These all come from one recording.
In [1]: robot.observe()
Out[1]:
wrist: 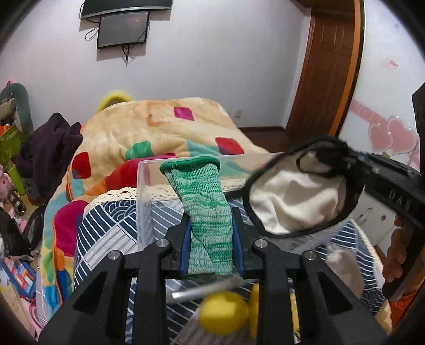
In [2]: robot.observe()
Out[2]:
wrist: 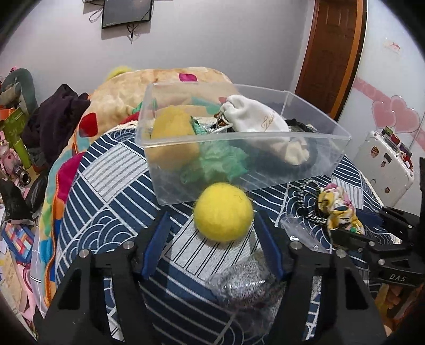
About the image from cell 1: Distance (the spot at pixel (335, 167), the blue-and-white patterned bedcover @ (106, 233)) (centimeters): 26.8
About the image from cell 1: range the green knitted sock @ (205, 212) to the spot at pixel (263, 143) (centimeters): 185.5
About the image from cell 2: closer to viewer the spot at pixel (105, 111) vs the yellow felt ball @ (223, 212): yellow felt ball @ (223, 212)
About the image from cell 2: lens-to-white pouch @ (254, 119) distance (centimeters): 17.2
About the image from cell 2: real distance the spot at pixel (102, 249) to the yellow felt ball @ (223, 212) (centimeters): 10.6
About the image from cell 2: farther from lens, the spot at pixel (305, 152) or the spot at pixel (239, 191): spot at pixel (305, 152)
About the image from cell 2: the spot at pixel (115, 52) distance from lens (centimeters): 86.8
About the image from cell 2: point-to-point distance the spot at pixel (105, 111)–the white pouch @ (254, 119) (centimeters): 50.5
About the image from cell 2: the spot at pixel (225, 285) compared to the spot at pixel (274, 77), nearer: spot at pixel (225, 285)
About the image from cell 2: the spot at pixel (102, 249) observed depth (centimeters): 10.2
